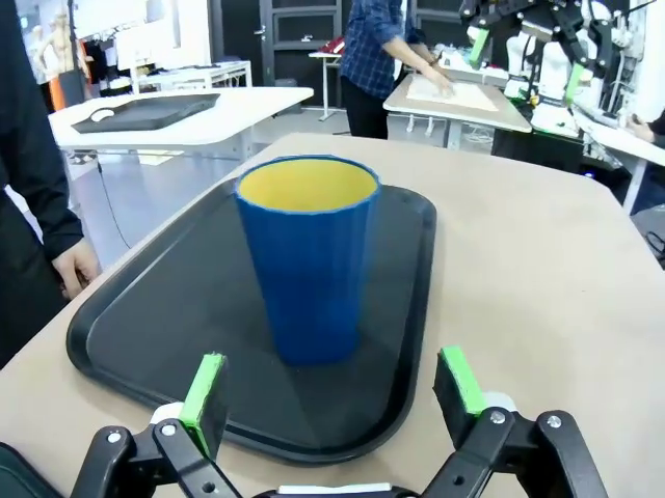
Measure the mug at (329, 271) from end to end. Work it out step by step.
True size ≈ 13.1 cm
Edge pixels: (299, 156), (351, 353)
Size in the image = √((351 - 299)² + (353 - 156)²) = 204 px
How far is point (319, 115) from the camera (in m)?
4.30
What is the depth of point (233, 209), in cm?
42.0
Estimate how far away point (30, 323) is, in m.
0.33
